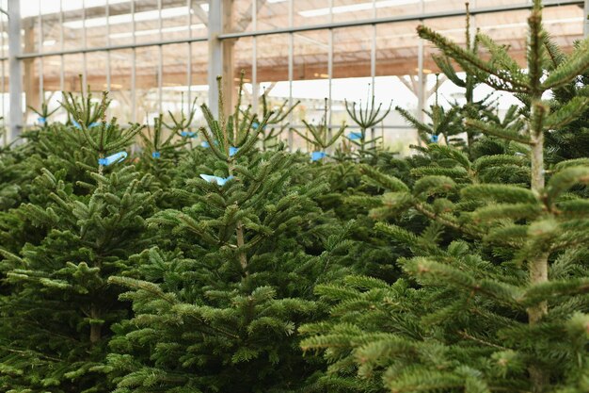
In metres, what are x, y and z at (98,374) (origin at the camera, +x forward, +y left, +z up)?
(4.52, 1.51, -1.37)

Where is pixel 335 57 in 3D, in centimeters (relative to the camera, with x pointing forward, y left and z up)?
(1170, -81, 277)

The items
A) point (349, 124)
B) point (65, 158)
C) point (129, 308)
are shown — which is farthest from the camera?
point (349, 124)

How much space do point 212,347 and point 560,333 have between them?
2.20 m

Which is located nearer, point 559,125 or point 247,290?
point 559,125

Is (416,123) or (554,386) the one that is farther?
(416,123)

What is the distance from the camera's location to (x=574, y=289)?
1.90 meters

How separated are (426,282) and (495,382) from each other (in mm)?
470

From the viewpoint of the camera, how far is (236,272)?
370 cm

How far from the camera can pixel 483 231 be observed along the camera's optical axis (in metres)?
2.27

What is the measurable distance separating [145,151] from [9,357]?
3.76m

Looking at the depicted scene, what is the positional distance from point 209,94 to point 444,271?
1185cm

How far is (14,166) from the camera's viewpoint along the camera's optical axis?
6.74m

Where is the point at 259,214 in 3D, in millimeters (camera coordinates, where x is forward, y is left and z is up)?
(3848, 231, -117)

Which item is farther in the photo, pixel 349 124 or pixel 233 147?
pixel 349 124

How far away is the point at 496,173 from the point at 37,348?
378 centimetres

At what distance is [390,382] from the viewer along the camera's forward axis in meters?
1.86

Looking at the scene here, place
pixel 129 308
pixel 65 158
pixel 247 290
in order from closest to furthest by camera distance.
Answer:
pixel 247 290 < pixel 129 308 < pixel 65 158

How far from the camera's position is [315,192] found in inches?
162

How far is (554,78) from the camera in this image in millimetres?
2055

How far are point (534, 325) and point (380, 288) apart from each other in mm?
673

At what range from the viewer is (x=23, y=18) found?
16.7 m

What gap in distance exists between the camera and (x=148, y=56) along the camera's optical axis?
46.4 feet
